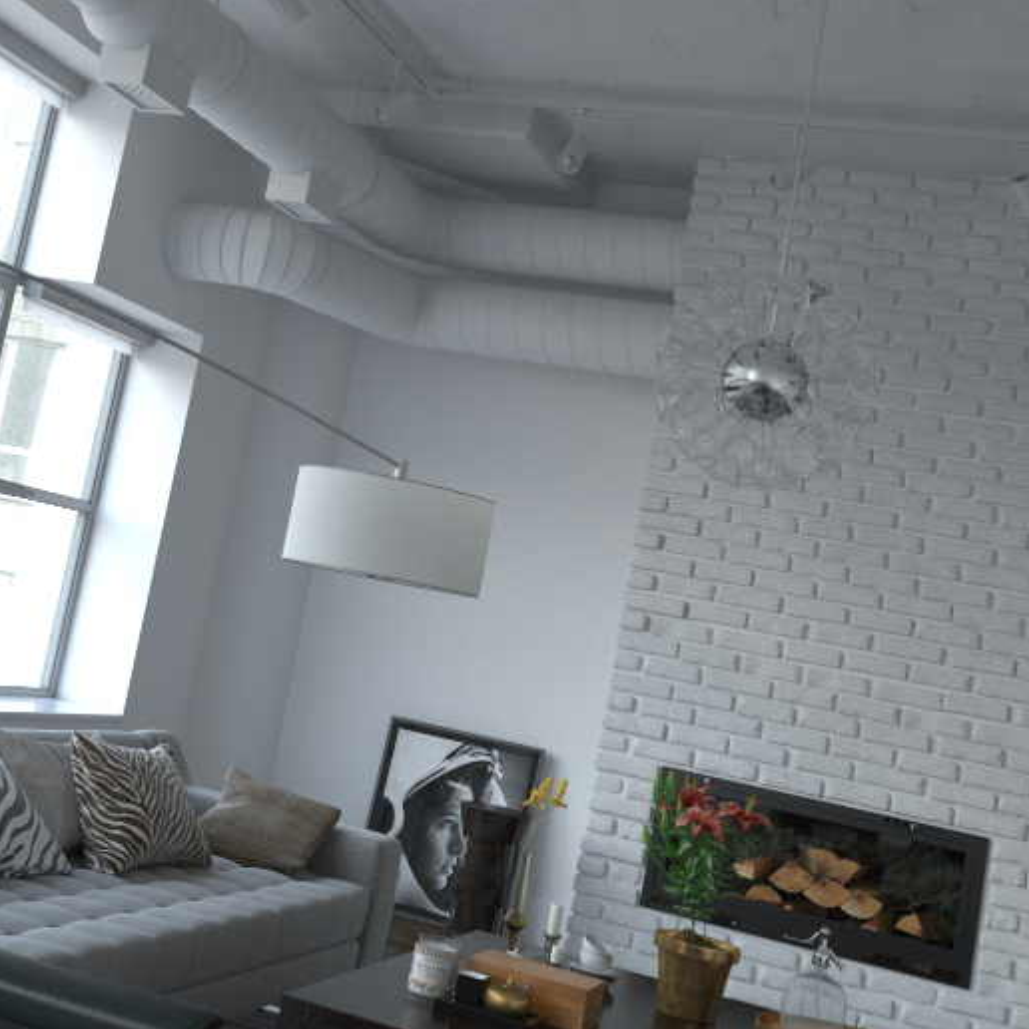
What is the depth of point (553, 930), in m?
4.385
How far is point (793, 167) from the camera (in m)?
6.182
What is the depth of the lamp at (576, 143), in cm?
653.5
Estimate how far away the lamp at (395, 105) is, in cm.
638.9
